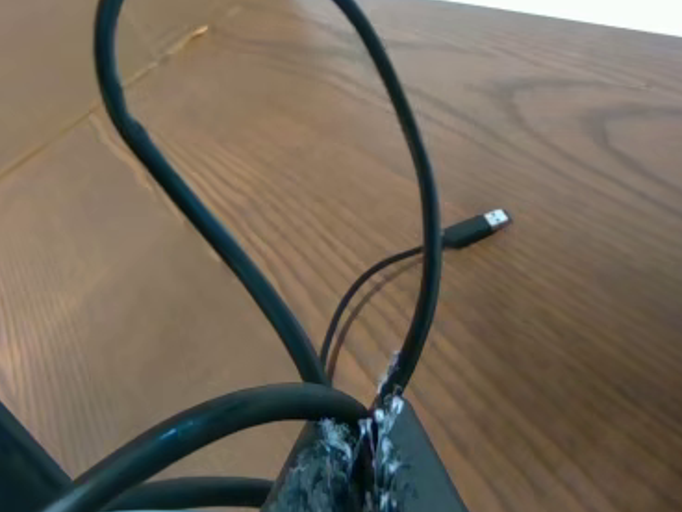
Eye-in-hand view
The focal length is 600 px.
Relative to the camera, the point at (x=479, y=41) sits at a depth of 531mm.
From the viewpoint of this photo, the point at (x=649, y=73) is 413mm away.
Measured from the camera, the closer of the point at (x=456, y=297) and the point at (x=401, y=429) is the point at (x=401, y=429).
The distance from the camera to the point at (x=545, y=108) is 434mm.
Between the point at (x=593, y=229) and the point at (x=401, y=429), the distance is 300mm.
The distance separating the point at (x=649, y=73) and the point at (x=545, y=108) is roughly 73mm.
